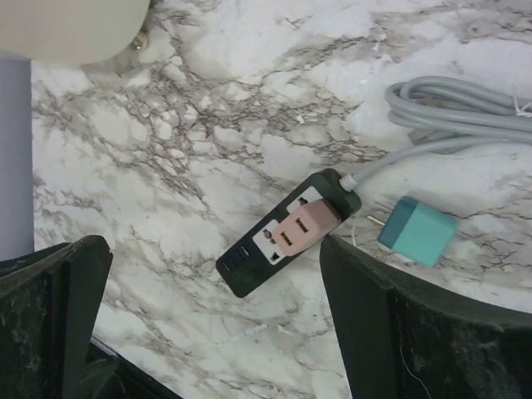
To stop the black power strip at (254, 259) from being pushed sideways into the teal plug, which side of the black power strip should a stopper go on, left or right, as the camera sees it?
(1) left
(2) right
2
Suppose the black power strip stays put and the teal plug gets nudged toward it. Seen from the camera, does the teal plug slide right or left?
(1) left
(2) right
1
